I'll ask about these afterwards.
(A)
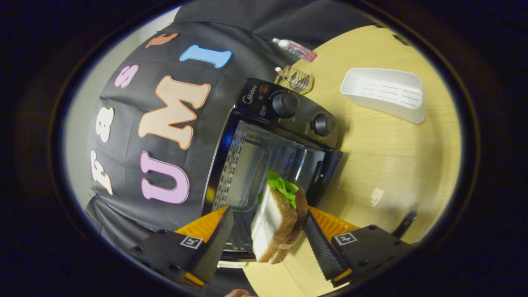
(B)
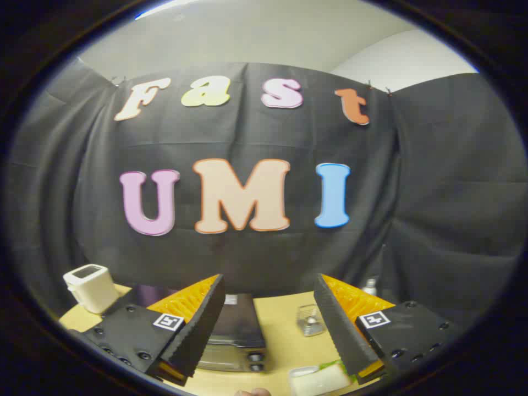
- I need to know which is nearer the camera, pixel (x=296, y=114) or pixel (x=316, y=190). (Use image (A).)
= pixel (x=296, y=114)
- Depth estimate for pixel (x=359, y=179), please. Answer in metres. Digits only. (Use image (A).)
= 0.168
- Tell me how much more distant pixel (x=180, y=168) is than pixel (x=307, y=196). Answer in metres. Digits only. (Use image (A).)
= 0.347
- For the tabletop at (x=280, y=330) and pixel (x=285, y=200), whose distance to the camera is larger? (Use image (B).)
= pixel (x=285, y=200)
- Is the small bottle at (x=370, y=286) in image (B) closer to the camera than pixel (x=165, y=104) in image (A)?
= yes
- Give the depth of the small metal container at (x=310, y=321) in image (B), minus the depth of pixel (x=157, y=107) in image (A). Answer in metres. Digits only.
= -0.093
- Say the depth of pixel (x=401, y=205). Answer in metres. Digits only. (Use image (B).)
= 0.749
